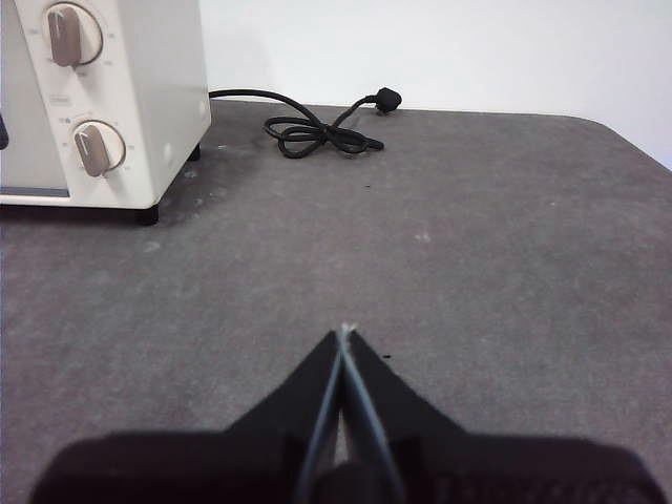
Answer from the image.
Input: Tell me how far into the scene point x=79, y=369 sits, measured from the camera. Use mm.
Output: 271 mm
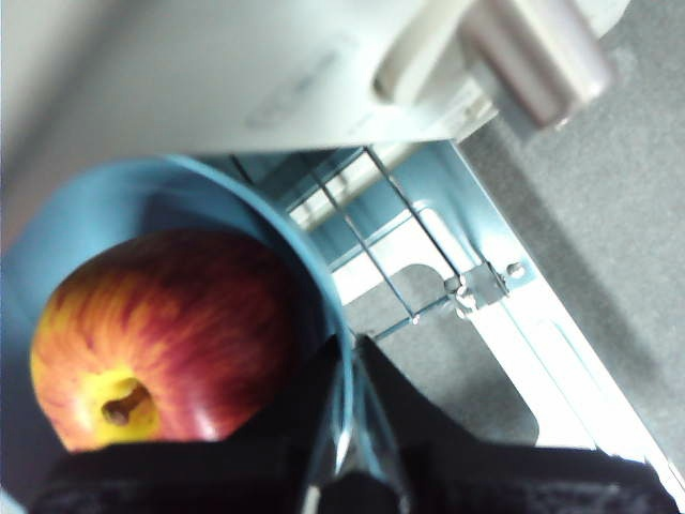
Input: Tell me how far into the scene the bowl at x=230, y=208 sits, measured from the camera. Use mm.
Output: 139 mm
